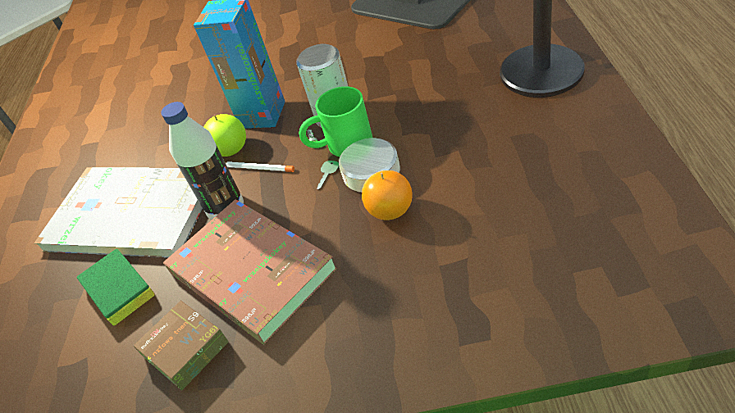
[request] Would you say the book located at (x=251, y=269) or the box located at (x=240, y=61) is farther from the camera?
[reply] box
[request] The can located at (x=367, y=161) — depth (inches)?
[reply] 33.8
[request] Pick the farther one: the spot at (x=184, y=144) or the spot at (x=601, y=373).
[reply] spot at (x=184, y=144)
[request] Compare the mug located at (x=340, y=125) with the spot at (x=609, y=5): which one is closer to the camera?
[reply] mug located at (x=340, y=125)
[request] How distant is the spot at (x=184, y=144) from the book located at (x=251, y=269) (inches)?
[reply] 7.2
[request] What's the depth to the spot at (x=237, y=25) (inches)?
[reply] 34.7
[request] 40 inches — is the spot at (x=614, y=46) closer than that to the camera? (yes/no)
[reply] No.
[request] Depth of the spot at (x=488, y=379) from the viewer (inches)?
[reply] 25.4
